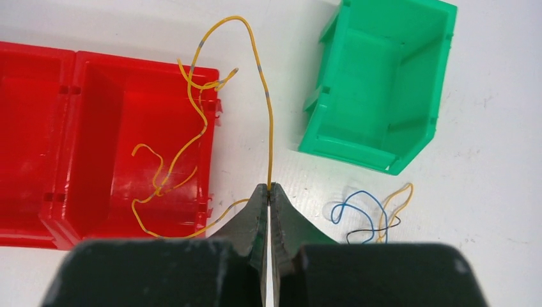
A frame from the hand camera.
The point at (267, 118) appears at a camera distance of 33 cm.
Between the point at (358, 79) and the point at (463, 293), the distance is 35 cm.
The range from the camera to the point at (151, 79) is 27 cm.
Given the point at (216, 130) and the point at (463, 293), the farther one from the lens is the point at (216, 130).
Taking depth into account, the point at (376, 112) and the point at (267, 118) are 14 cm apart.
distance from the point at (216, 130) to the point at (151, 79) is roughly 9 cm
